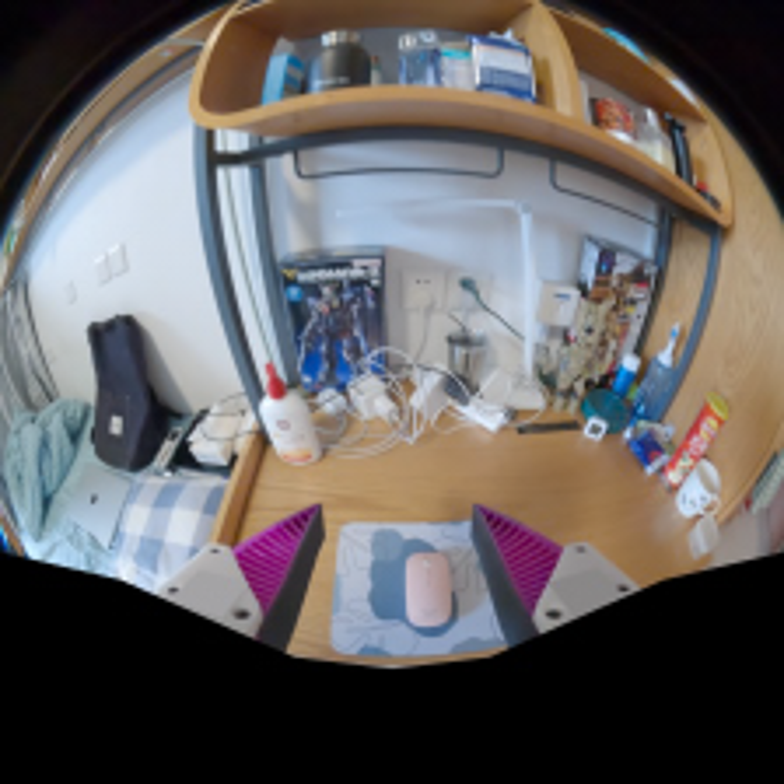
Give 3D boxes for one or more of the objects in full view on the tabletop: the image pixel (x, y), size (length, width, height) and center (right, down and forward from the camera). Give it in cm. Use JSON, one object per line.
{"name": "white bottle", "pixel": [285, 414], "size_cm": [7.5, 4.3, 16.8], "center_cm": [-16.5, 6.7, 49.0]}

